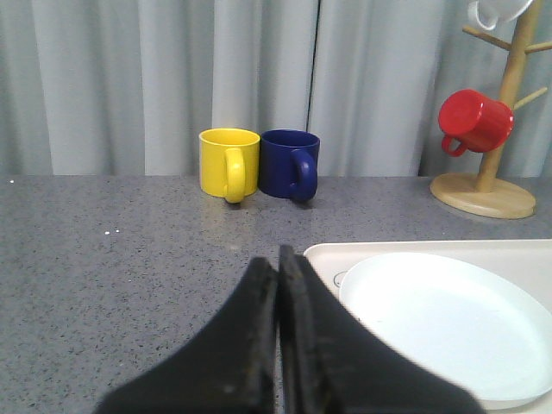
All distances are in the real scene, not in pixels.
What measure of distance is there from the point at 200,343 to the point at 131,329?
320 mm

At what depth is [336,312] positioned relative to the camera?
0.085 metres

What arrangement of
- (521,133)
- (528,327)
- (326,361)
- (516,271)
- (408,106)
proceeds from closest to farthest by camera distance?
1. (326,361)
2. (528,327)
3. (516,271)
4. (408,106)
5. (521,133)

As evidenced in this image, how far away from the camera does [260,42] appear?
64.1 centimetres

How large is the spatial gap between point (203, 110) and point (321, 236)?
29.4 centimetres

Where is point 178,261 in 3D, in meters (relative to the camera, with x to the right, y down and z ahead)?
(-0.105, 0.080, 0.456)

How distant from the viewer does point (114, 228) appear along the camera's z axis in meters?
0.515

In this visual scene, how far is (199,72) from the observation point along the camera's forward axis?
2.141 feet

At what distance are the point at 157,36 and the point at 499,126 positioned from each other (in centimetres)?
48.2

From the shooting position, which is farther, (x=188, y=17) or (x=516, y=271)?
(x=188, y=17)

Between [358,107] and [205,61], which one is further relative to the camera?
[358,107]

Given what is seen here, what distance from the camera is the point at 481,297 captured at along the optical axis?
414 mm

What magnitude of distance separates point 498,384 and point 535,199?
1.315 ft

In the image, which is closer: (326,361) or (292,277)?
(326,361)

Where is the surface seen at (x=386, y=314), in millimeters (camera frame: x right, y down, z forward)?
(101, 116, 391)

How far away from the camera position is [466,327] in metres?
0.380

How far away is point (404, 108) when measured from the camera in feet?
2.228

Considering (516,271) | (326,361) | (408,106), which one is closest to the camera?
(326,361)

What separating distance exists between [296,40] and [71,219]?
0.393m

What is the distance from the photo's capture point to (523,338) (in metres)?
0.365

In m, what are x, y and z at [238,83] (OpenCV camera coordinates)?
(-0.058, -0.159, 0.644)

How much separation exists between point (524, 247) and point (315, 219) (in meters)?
0.253

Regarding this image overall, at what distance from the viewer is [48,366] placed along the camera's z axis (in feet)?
1.052
